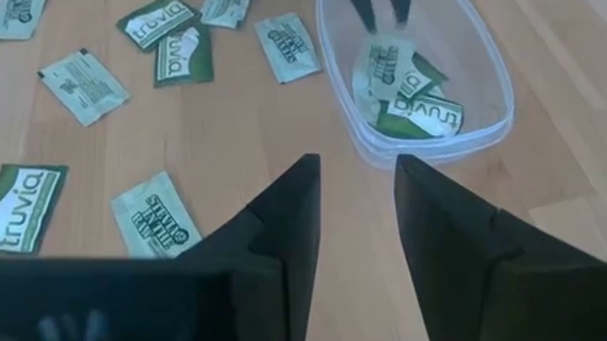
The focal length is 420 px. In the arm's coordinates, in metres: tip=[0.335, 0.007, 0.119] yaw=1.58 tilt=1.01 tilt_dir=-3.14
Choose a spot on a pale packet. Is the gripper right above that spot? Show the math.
Pale packet: at (283, 33)
Going straight down, the gripper lands at: (338, 301)
Error right in the picture ≈ -0.037 m
Error up in the picture ≈ 0.182 m
Picture right, in the arm's axes = (cos(yaw), sin(yaw)) = (cos(1.58), sin(1.58)) = (-0.009, 1.000)
Picture up, in the arm's axes = (-sin(yaw), cos(yaw)) = (-1.000, -0.009)
Move = error right × picture right + error up × picture up = -0.037 × (-0.009, 1.000) + 0.182 × (-1.000, -0.009) = (-0.182, -0.039) m
Target = tip + move = (0.335, 0.007) + (-0.182, -0.039) = (0.153, -0.032) m
Distance to move = √((-0.182)² + (-0.039)²) = 0.186 m
Lined up (within 0.02 m)? 0.186 ≥ 0.02, so no
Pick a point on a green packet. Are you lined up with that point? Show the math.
Green packet: at (8, 228)
Going straight down, the gripper lands at: (338, 301)
Error right in the picture ≈ -0.177 m
Error up in the picture ≈ 0.034 m
Picture right, in the arm's axes = (cos(yaw), sin(yaw)) = (cos(1.58), sin(1.58)) = (-0.009, 1.000)
Picture up, in the arm's axes = (-sin(yaw), cos(yaw)) = (-1.000, -0.009)
Move = error right × picture right + error up × picture up = -0.177 × (-0.009, 1.000) + 0.034 × (-1.000, -0.009) = (-0.032, -0.177) m
Target = tip + move = (0.335, 0.007) + (-0.032, -0.177) = (0.303, -0.170) m
Distance to move = √((-0.032)² + (-0.177)²) = 0.180 m
Lined up (within 0.02 m)? 0.180 ≥ 0.02, so no
